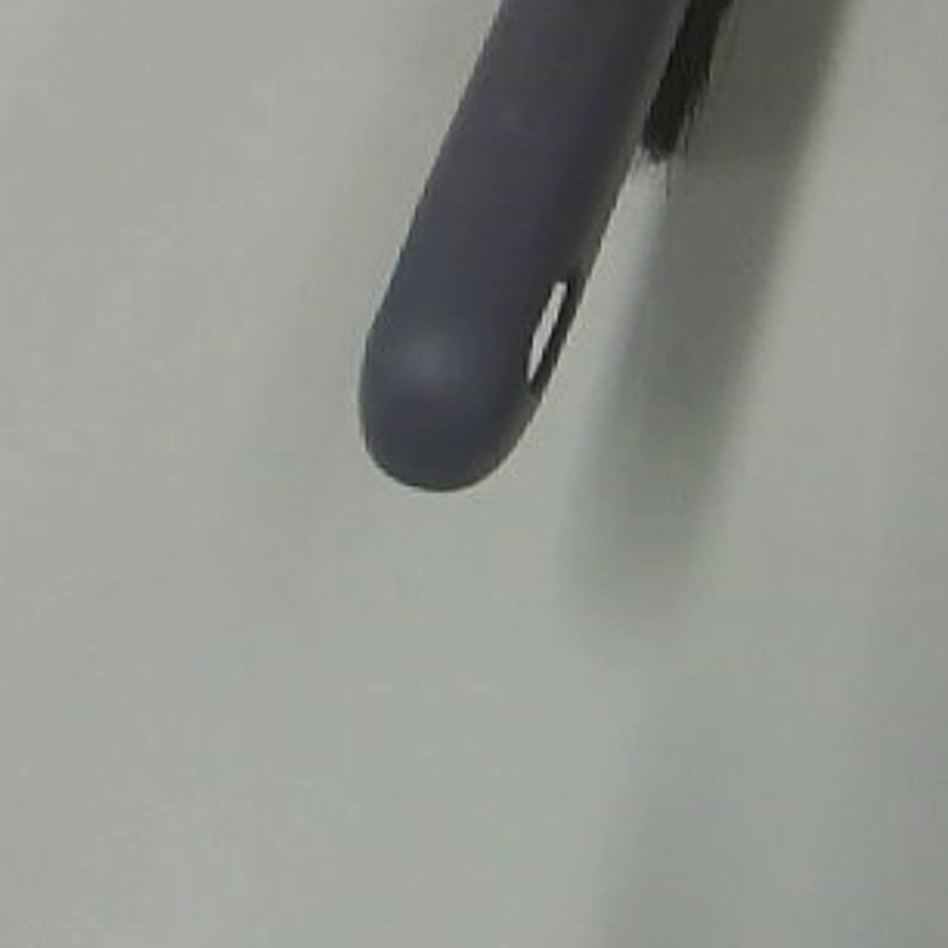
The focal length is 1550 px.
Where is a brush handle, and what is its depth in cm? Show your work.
Pixel: (509, 224)
Endpoints: (437, 161), (605, 225)
Size in the image = √((605 − 437)² + (225 − 161)²) = 180 px
Physical size ≈ 2.8 cm
Distance from the camera = focal length × physical size ÷ size in the image = 1550 × 2.8 ÷ 180 = 24.1 cm
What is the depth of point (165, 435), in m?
0.365
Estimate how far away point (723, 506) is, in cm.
36.2
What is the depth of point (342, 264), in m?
0.376
